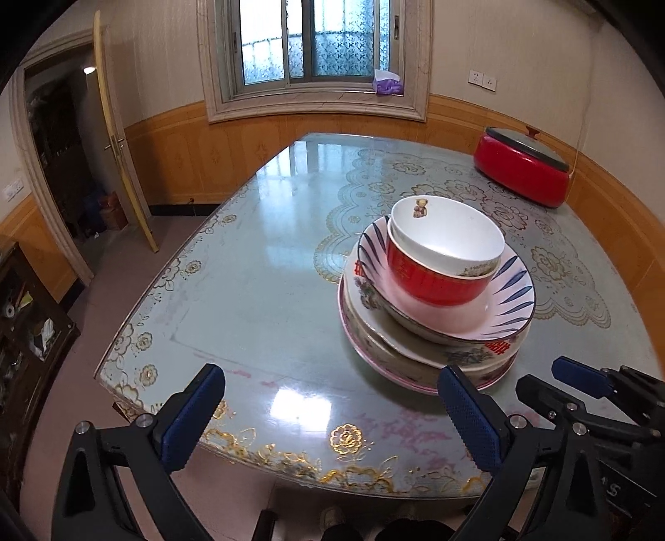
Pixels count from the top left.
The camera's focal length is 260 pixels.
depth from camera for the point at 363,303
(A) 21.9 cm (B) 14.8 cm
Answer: A
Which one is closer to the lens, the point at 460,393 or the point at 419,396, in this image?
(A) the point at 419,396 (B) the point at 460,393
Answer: B
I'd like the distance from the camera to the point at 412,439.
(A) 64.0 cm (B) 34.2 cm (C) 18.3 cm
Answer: C
